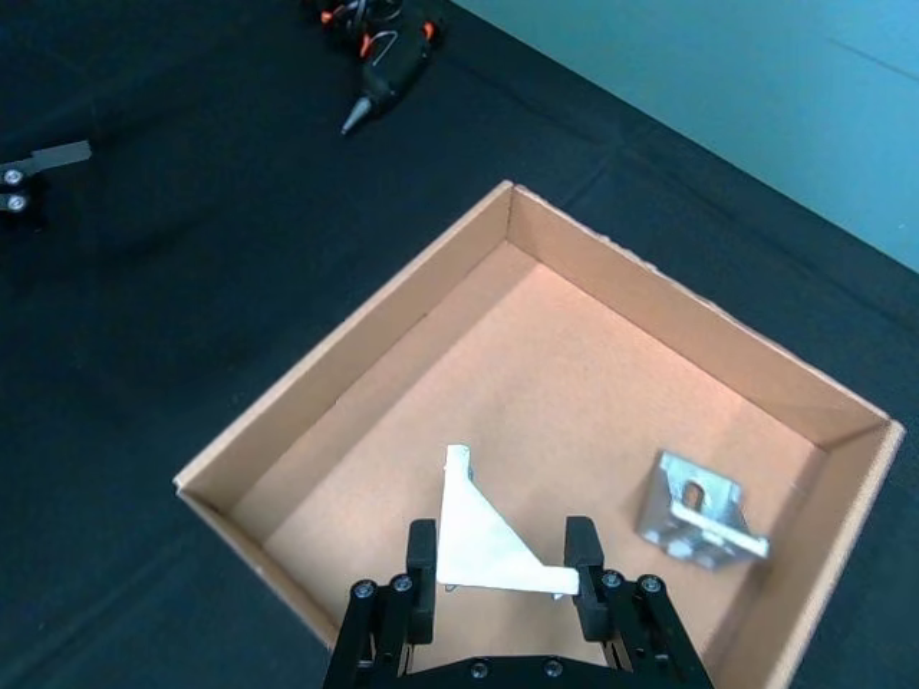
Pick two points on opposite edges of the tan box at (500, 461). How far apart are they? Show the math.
Real size ≈ 20.2 cm
Opposite edges: (317, 346), (803, 652)
Size in pixels = sqrt((803 - 317)^2 + (652 - 346)^2) = 574 px
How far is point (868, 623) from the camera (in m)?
0.23
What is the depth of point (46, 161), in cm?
20.0
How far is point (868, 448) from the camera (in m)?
0.23
